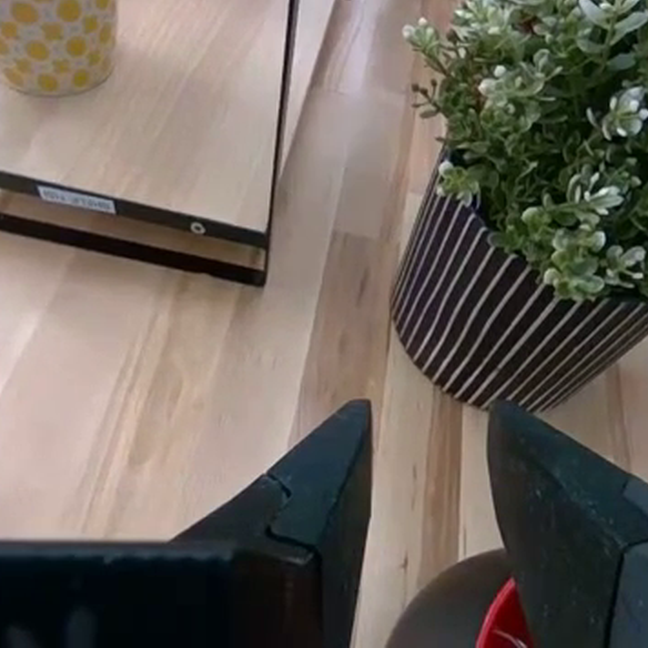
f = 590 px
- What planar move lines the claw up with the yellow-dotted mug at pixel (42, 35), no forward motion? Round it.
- 0.18m to the left / 0.09m up
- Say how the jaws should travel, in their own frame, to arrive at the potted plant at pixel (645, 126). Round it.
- 0.07m to the right / 0.05m up / 0.10m forward
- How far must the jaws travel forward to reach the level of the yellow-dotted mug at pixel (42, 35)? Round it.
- roughly 0.22m
